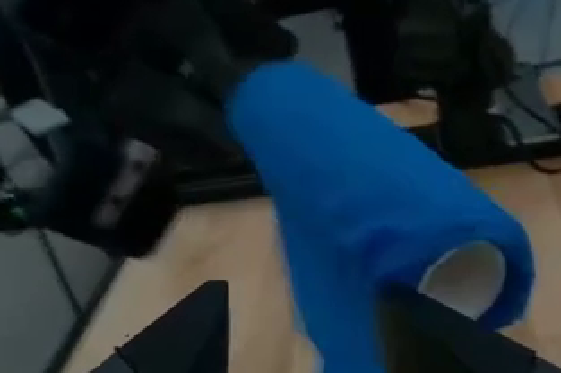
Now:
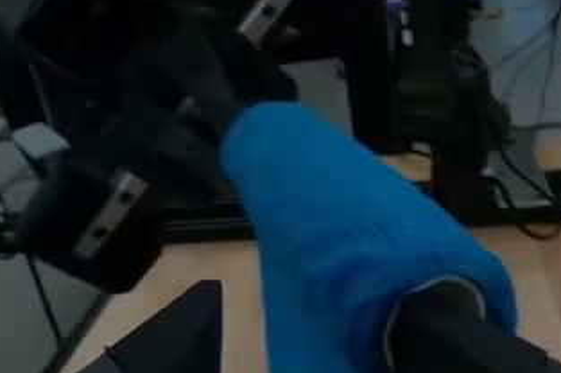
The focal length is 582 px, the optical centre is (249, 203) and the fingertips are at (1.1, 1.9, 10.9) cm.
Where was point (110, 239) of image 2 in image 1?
[126, 207]
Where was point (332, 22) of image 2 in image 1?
out of view
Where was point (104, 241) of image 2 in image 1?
[121, 209]
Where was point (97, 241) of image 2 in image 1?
[114, 209]
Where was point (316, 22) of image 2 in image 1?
out of view
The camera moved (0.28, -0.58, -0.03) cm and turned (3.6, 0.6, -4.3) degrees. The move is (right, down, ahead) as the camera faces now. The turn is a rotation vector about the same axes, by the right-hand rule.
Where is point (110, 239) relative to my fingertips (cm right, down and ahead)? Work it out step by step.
In image 1: (126, 207)
Lens distortion: small
With the camera's turn undone = (126, 207) rotated by (-3.6, -0.6, 4.3) degrees = (118, 234)
Disparity in x = 118 - 110 = 8 px, too small to triangulate
Depth by eye: about 26.5 cm
Right of the camera = (x - centre x) * depth / focal length = (110 - 249) * 26.5 / 582 = -6.3 cm
Down from the camera = (y - centre y) * depth / focal length = (239 - 203) * 26.5 / 582 = 1.6 cm
From the fingertips = (right, down, depth) - fingertips = (-6.3, 1.6, 26.5) - (1.1, 1.9, 10.9) = (-7.4, -0.3, 15.6) cm
Would the fingertips close on that exact spot? no
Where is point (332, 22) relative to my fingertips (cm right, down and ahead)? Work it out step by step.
In image 1: out of view, so can't triangulate
Depth by eye: about 26.0 cm
Right of the camera = (x - centre x) * depth / focal length = (332 - 249) * 26.0 / 582 = 3.7 cm
Down from the camera = (y - centre y) * depth / focal length = (22 - 203) * 26.0 / 582 = -8.1 cm
From the fingertips = (right, down, depth) - fingertips = (3.7, -8.1, 26.0) - (1.1, 1.9, 10.9) = (2.6, -10.0, 15.1) cm
Would the fingertips close on that exact spot? no
